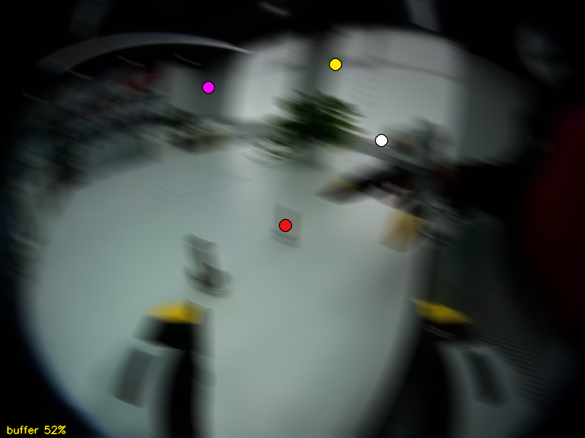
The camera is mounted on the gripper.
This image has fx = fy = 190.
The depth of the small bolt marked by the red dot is 1 foot.
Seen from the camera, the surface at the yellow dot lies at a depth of 7 feet.
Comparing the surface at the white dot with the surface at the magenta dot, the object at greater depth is the surface at the magenta dot.
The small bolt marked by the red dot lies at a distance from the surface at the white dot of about 8 feet.
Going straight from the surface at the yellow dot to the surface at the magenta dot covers 13 feet.
